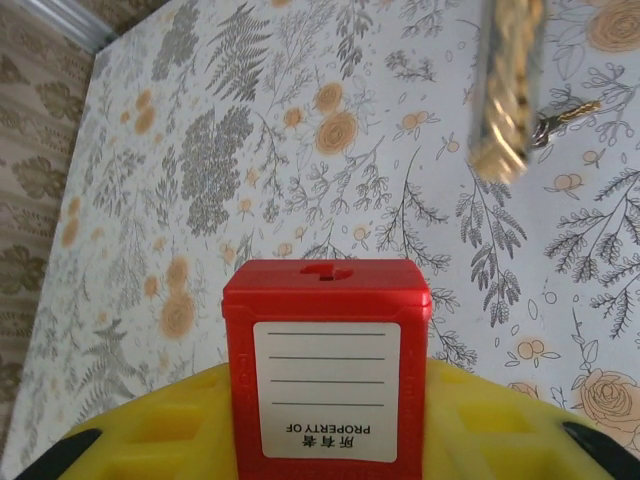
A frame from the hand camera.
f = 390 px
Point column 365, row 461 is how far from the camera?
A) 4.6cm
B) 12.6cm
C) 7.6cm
C

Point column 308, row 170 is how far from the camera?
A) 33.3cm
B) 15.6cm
A

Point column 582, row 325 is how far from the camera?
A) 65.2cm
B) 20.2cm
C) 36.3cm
B

